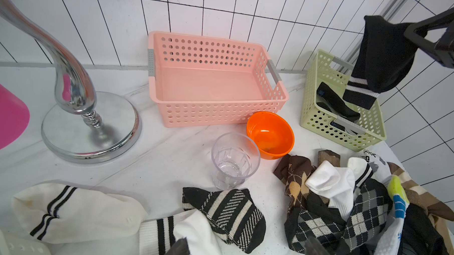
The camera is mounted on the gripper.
<question>Along the tool's pointing axis, how far past the tip is the black-and-white plaid sock near 226,209? Reply in plain English.</question>
<answer>Looks like 15.4cm.</answer>
<question>how far left or right do the fingers have to go to be in line with the black-and-white plaid sock near 226,209
Reply in plain English.</question>
<answer>Around 2.5cm left.</answer>
